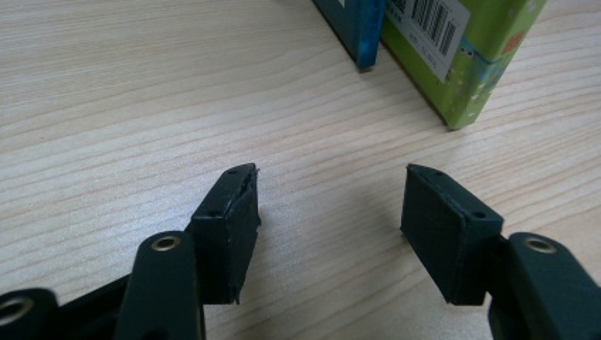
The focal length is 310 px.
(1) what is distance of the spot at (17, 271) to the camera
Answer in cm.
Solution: About 9.7 centimetres
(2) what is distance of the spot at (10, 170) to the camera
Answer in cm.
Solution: About 11.6 centimetres
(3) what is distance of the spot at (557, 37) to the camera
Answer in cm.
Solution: About 17.1 centimetres
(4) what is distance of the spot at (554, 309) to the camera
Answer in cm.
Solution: About 4.6 centimetres
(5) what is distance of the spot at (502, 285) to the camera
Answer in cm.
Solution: About 6.2 centimetres
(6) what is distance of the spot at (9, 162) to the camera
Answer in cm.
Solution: About 11.8 centimetres
